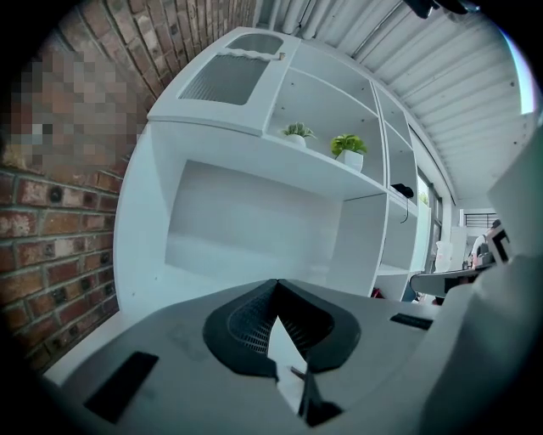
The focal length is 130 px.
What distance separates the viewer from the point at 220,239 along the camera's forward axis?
527 millimetres

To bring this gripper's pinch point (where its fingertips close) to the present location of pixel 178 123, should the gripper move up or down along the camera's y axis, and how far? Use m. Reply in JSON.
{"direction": "up", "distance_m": 0.267}

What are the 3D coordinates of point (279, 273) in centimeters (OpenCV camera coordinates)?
(2.6, 26.9, 57.8)

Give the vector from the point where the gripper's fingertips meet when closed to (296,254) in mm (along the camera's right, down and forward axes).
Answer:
(100, 125, 487)

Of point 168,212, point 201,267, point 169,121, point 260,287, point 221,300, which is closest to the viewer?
point 221,300

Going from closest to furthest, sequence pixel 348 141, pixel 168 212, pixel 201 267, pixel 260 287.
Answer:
pixel 260 287, pixel 348 141, pixel 168 212, pixel 201 267

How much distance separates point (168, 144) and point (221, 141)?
17.9 cm

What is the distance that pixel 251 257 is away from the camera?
1.817ft

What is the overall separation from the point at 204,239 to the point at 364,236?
0.621 metres

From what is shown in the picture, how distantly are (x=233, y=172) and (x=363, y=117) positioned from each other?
590 millimetres

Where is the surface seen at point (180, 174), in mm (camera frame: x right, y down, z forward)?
(-349, -159, 404)

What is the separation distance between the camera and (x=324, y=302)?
69mm

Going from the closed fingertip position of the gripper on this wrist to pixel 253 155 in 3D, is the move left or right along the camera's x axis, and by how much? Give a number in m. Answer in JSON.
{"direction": "left", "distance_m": 0.065}

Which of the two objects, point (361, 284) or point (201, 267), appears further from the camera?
point (201, 267)

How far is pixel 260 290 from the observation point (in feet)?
0.292

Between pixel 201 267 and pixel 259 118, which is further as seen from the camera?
pixel 201 267

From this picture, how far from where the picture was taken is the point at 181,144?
1.019 ft

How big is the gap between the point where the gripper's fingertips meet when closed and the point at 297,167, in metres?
0.311

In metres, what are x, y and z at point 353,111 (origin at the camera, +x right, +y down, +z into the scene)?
(0.304, -0.405, 0.361)

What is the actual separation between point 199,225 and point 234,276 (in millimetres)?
273

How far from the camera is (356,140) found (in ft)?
1.026

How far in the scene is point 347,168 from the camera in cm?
28.8

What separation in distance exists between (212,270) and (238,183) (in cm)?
40.7

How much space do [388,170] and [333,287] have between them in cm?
47.7

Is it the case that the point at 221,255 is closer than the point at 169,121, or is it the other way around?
the point at 169,121

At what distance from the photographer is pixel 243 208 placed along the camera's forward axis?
21.61 inches

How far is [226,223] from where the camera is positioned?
534 millimetres
